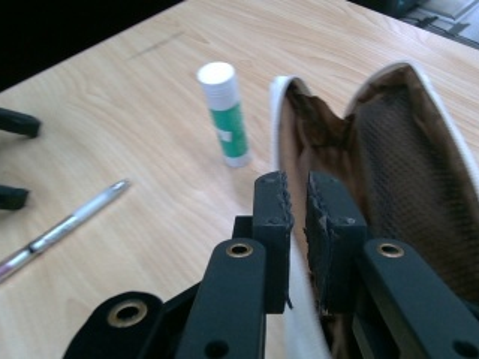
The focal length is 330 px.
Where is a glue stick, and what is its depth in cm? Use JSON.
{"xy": [217, 74], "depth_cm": 23.1}
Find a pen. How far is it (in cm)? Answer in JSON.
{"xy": [14, 262], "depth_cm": 25.8}
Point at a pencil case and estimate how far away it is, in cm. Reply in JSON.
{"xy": [391, 148], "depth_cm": 20.3}
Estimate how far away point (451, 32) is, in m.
1.499
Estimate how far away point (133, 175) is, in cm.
31.0
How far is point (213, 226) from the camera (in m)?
0.269
